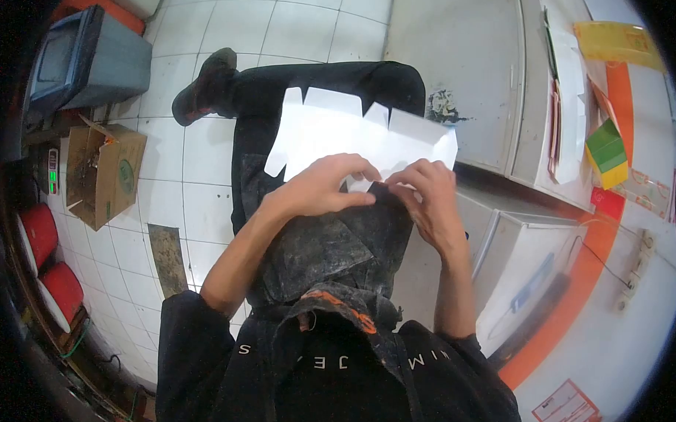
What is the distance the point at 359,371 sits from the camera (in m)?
0.235

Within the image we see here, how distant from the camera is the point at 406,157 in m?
0.370

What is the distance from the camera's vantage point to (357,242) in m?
0.354

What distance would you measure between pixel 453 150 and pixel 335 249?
0.885ft

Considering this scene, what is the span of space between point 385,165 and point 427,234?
0.472ft

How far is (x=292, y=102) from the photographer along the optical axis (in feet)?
1.183

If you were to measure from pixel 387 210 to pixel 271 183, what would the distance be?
0.205 m

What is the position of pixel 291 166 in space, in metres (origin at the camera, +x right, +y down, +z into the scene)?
(-0.082, -0.077, 0.387)

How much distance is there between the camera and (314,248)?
331 millimetres

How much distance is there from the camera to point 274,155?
1.260 ft

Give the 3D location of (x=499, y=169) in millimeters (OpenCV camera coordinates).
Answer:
(293, -73, 334)

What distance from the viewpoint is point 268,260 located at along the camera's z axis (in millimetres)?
360

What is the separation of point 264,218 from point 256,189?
0.103 m

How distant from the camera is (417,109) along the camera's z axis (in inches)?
13.96

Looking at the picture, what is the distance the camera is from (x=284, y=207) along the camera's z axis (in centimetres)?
29.6

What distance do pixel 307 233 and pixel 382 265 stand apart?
0.147 metres

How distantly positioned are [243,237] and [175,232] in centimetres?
99.5

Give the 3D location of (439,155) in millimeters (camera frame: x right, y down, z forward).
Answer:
(177, -97, 363)
